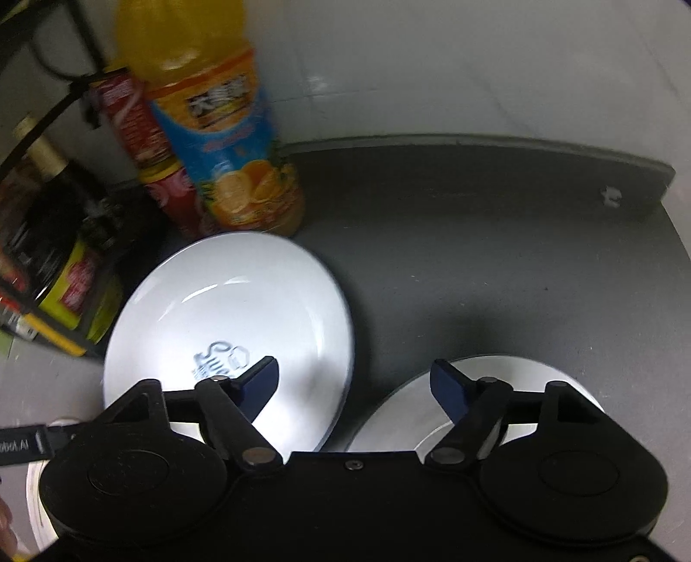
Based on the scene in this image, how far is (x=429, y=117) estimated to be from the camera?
249 mm

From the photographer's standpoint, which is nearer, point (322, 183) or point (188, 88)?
point (188, 88)

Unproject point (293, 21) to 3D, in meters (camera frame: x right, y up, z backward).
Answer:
(-0.046, 0.201, -0.180)

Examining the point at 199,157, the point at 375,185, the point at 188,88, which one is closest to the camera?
the point at 188,88

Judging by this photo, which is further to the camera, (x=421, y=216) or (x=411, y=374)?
(x=421, y=216)

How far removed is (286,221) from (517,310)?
7.91 inches

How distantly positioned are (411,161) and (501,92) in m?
0.107

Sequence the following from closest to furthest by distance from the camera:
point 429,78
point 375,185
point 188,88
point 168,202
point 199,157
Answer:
point 188,88, point 199,157, point 429,78, point 168,202, point 375,185

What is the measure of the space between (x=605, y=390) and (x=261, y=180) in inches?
11.84

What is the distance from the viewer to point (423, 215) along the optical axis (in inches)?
10.76

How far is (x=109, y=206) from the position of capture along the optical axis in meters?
0.241

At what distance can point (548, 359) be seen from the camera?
0.624 feet

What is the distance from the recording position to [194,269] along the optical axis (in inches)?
9.65

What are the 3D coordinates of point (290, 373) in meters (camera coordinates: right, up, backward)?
(-0.042, -0.061, -0.205)

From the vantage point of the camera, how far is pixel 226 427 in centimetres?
6.4

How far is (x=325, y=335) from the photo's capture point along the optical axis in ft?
0.648

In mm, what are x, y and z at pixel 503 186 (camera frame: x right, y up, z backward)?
(146, 95, -277)

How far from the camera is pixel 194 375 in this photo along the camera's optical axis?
0.220 m

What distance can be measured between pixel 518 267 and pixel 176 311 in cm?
28.5

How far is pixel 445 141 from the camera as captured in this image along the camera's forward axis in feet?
0.841

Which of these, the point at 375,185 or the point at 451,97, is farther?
the point at 375,185

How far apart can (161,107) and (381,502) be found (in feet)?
0.738

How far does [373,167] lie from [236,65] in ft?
0.534
